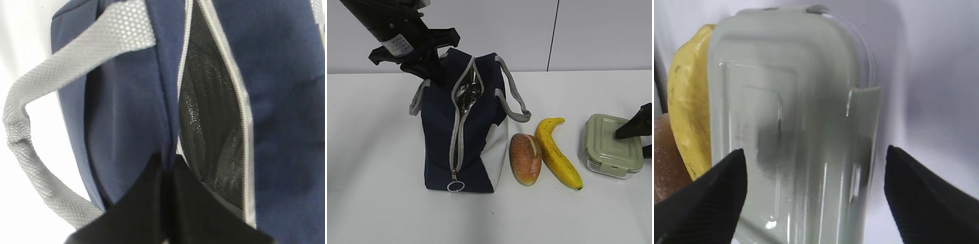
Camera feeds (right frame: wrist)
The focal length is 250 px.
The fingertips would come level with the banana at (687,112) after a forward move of 10 cm.
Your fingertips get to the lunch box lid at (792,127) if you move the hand 1 cm left, 2 cm up and 0 cm back.
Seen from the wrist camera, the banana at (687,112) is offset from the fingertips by 11 cm left.
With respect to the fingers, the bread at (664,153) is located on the left.
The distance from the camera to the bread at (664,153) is 23 cm.
